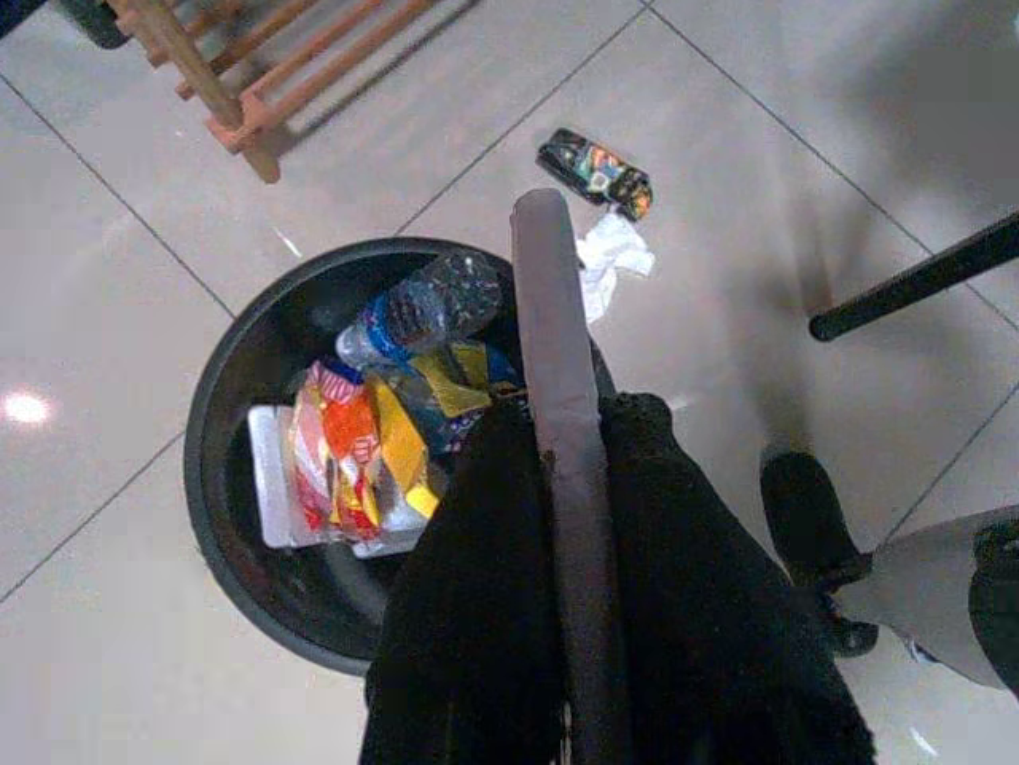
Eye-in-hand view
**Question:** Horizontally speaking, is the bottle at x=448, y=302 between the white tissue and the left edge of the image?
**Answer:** Yes

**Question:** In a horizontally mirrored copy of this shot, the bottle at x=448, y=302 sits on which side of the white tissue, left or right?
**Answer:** Right

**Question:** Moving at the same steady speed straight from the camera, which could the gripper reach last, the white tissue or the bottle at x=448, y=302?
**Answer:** The white tissue

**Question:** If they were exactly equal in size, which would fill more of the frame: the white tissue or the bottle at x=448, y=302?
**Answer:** The bottle

